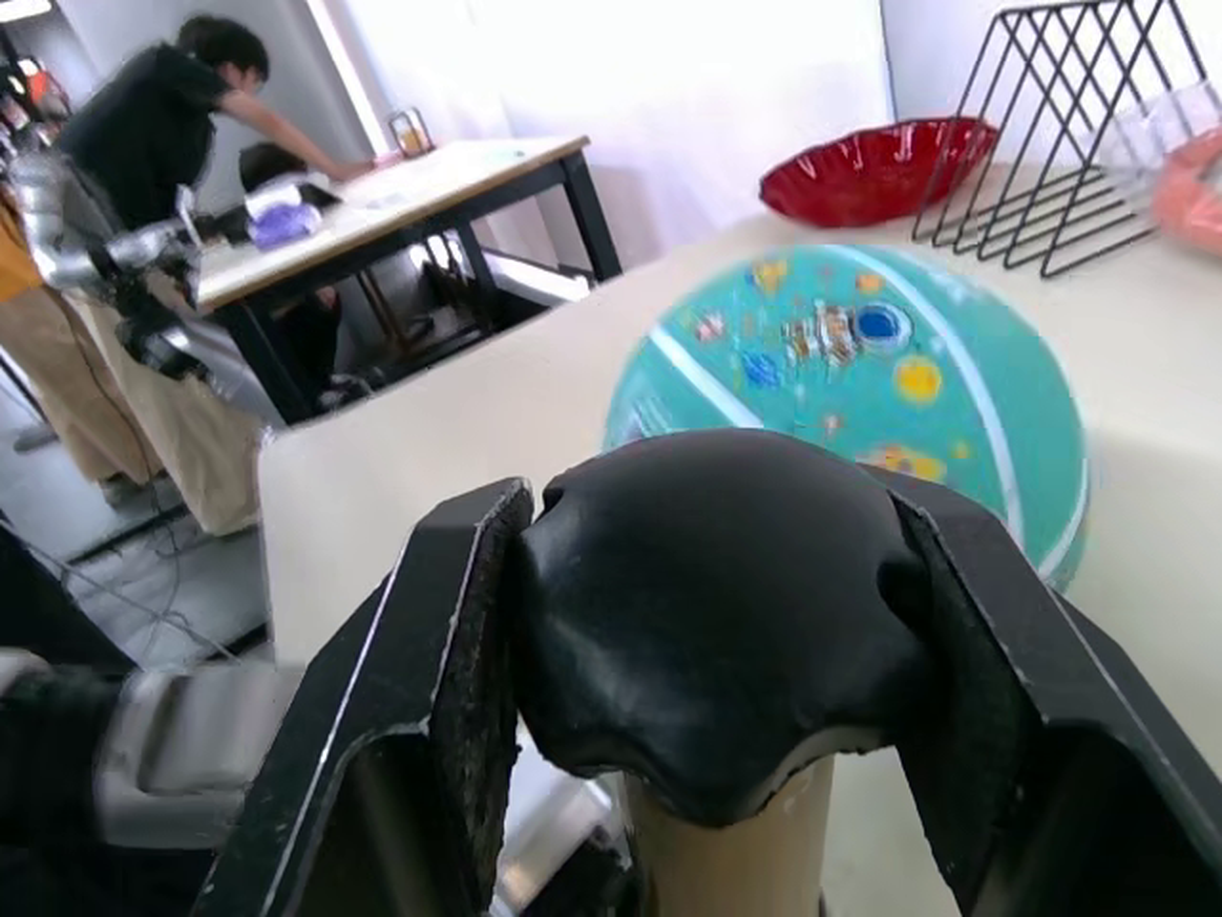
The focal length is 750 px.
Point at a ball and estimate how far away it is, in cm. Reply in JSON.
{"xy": [871, 354], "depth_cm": 20.5}
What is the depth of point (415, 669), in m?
0.063
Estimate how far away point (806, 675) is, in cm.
6.3
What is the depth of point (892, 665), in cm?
6.5
